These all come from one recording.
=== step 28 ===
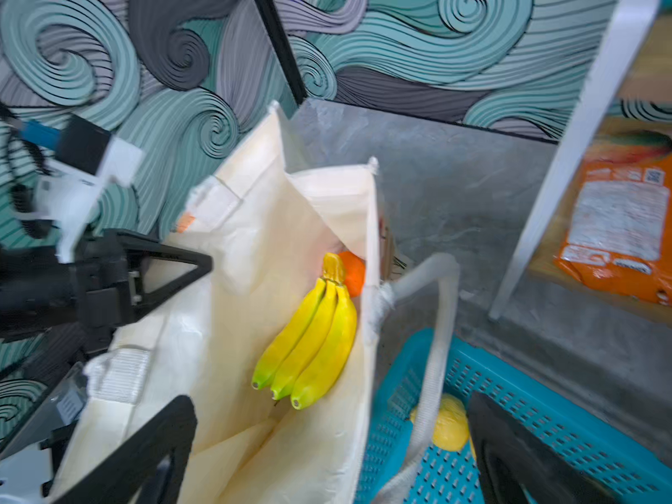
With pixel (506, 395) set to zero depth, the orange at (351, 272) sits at 11.3 centimeters.
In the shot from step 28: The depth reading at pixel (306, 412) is 33.6 centimeters.
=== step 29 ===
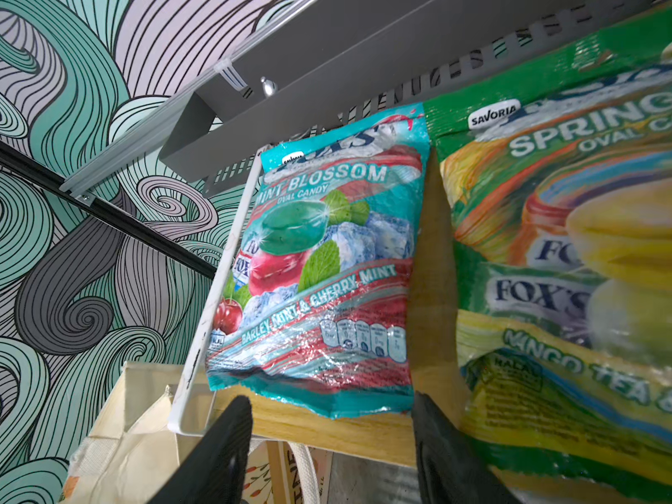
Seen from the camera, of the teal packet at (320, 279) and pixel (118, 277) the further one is pixel (118, 277).
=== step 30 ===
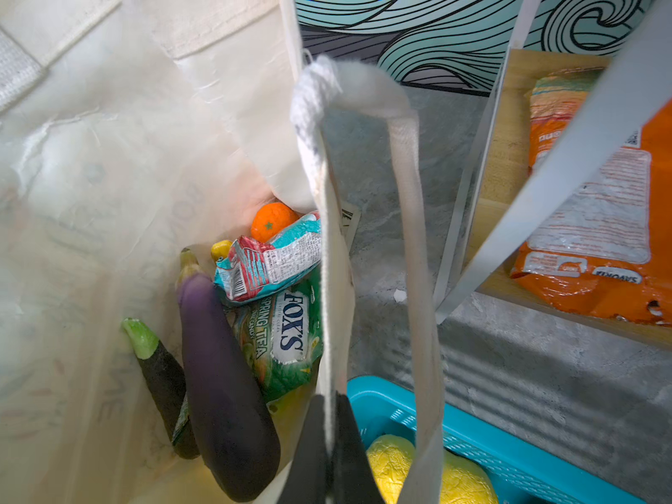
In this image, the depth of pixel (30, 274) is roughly 18.0 centimeters.
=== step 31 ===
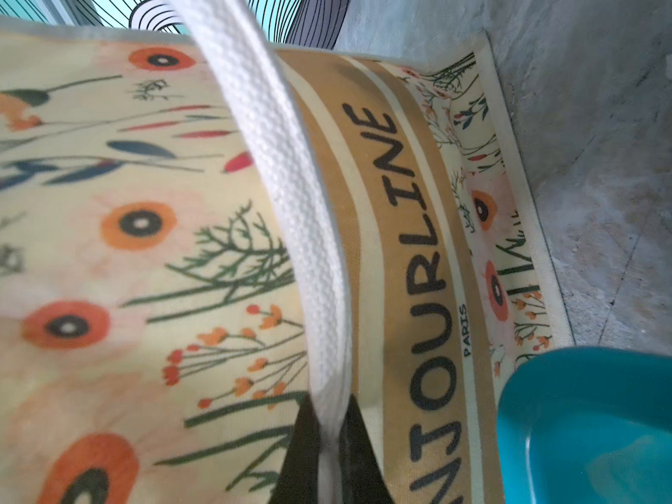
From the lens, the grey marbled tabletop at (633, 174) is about 13.8 centimeters away.
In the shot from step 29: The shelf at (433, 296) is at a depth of 13.5 centimeters.
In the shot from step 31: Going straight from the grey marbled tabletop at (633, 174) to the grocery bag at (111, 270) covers 21.3 centimeters.
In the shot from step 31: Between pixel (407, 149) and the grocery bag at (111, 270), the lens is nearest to the grocery bag at (111, 270).
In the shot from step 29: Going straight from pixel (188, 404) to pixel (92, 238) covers 70.7 centimeters.
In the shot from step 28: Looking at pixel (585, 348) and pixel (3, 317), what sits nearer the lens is pixel (3, 317).
